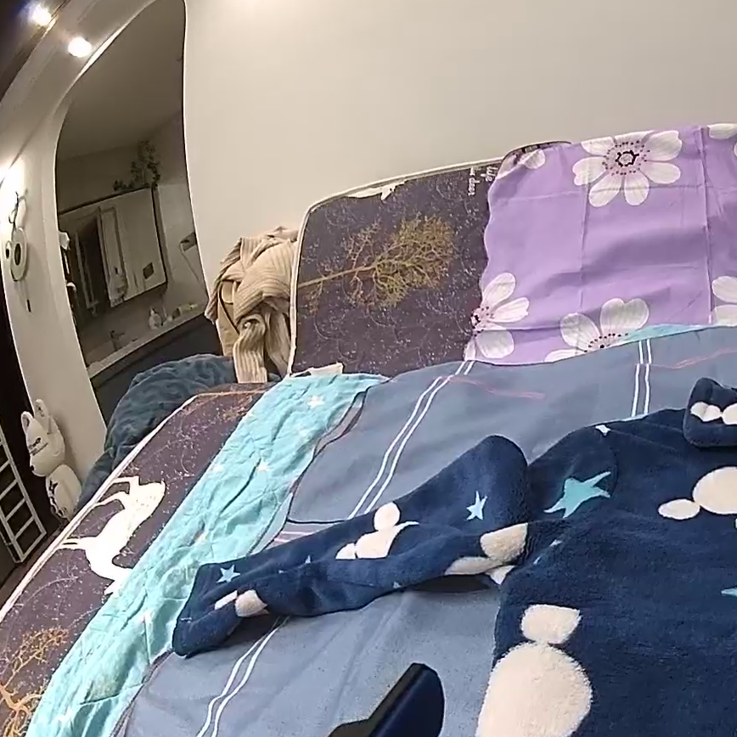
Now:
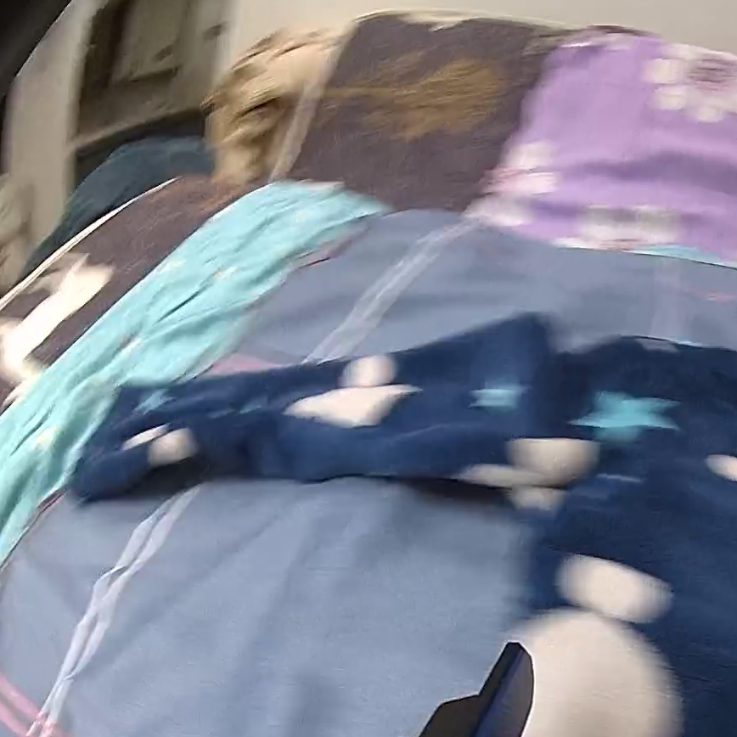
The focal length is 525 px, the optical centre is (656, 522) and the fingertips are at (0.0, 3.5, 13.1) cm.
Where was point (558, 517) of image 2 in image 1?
[510, 583]
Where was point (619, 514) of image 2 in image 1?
[557, 569]
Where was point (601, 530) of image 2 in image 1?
[540, 584]
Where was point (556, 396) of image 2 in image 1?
[523, 494]
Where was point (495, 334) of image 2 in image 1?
[468, 460]
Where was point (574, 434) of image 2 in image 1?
[536, 519]
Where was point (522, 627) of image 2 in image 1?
[499, 667]
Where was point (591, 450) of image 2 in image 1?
[535, 526]
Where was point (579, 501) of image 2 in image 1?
[524, 567]
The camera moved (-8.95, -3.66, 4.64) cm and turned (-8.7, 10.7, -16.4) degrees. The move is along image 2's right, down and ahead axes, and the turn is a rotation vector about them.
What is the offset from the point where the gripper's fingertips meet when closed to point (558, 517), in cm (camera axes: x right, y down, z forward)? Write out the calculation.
In image 1: (510, 583)
Lens distortion: small
Corrected for the turn = (510, 583) rotated by (8.7, -10.7, 16.4) degrees = (398, 444)
Disparity in x = 398 − 558 = -160 px
Pixels from centre = 398 − 656 = -258 px
Depth = (focal length × move right − pixels from centre × move ahead) / disparity = (525 × (-8.95) − (-258) × 4.64) / (-160) = (-4698.75 − (-1197.12)) / (-160) = -3501.63 / (-160) = 21.9 cm
Right of the camera = (x − centre x) × depth / focal length = (558 − 656) × 21.9 / 525 = -4.1 cm
Down from the camera = (y − centre y) × depth / focal length = (517 − 522) × 21.9 / 525 = -0.2 cm
From the fingertips = (right, down, depth) − fingertips = (-4.1, -0.2, 21.9) − (0.0, 3.5, 13.1) = (-4.1, -3.7, 8.8) cm
Between the fingers? no
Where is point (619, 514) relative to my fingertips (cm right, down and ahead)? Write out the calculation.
In image 1: (557, 569)
Lens distortion: small
Corrected for the turn = (557, 569) rotated by (8.7, -10.7, 16.4) degrees = (453, 444)
Disparity in x = 453 − 619 = -166 px
Pixels from centre = 453 − 656 = -203 px
Depth = (focal length × move right − pixels from centre × move ahead) / disparity = (525 × (-8.95) − (-203) × 4.64) / (-166) = (-4698.75 − (-941.92)) / (-166) = -3756.83 / (-166) = 22.6 cm
Right of the camera = (x − centre x) × depth / focal length = (619 − 656) × 22.6 / 525 = -1.6 cm
Down from the camera = (y − centre y) × depth / focal length = (514 − 522) × 22.6 / 525 = -0.3 cm
From the fingertips = (right, down, depth) − fingertips = (-1.6, -0.3, 22.6) − (0.0, 3.5, 13.1) = (-1.6, -3.8, 9.5) cm
Between the fingers? no
